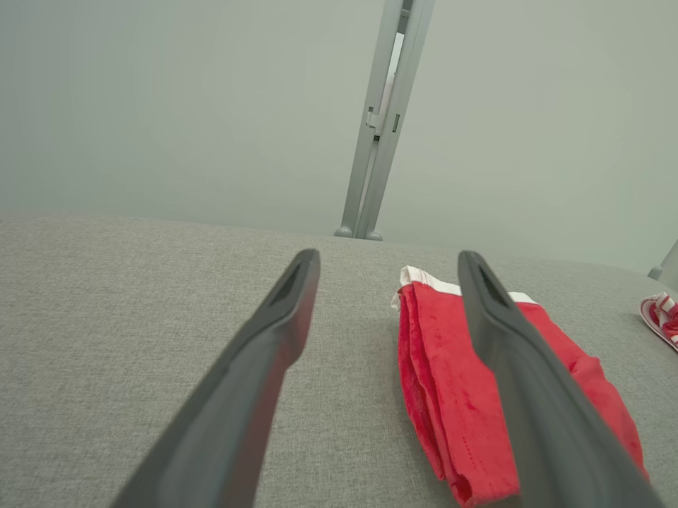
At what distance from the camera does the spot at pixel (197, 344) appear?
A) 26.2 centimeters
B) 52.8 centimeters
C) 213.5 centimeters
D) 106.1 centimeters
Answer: A
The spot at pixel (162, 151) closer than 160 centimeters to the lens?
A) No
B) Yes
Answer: B
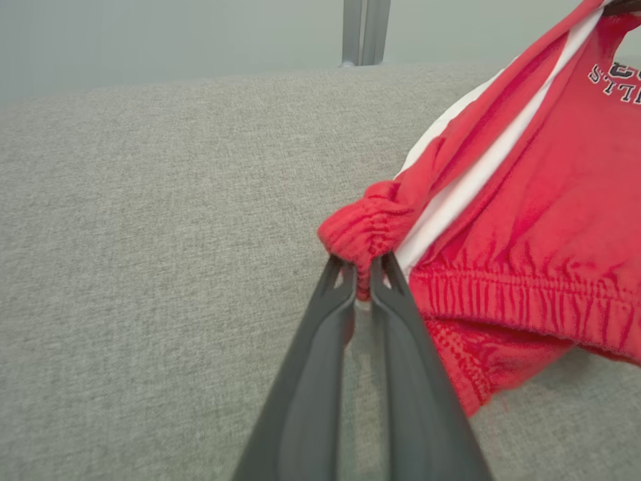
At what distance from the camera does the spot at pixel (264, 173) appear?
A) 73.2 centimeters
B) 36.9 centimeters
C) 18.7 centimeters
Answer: C
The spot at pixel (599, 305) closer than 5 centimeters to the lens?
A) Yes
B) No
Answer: B
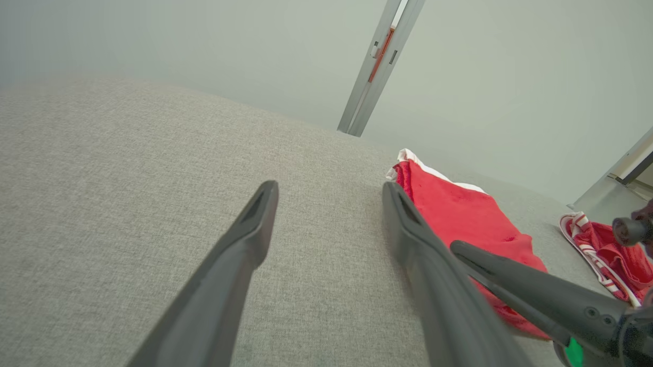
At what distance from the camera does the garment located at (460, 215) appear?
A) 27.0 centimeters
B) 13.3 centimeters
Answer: A
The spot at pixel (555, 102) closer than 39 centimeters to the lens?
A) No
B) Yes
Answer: A
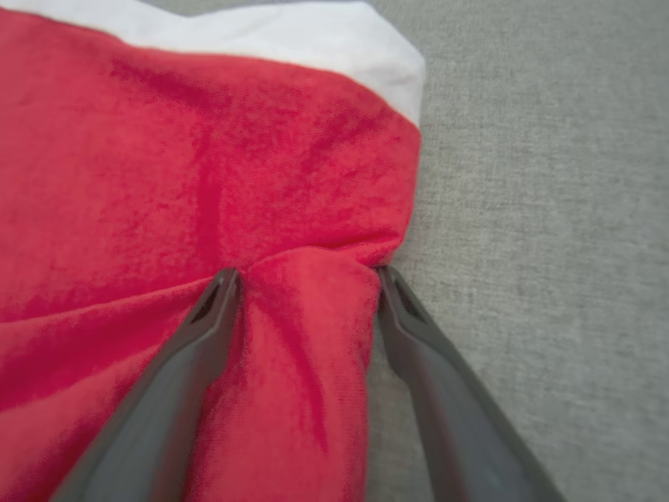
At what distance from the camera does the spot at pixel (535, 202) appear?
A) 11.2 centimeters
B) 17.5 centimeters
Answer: A
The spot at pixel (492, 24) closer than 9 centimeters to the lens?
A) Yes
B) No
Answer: B
